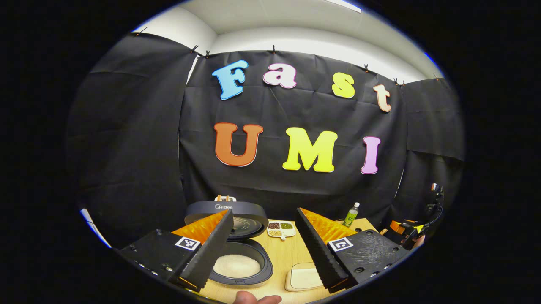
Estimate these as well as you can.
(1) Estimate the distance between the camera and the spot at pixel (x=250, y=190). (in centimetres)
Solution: Approximately 81.0 cm.
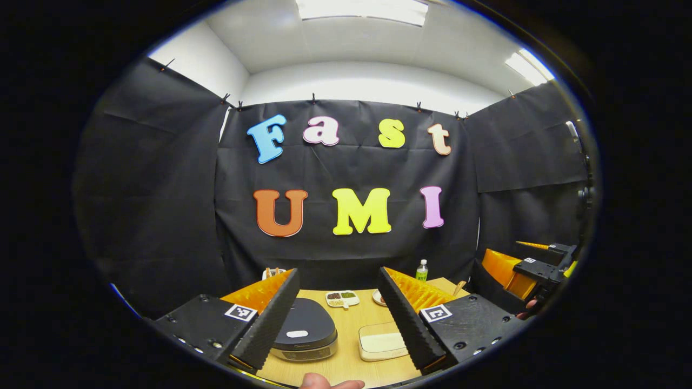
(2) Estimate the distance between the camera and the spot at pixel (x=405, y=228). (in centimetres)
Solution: Approximately 93.6 cm.
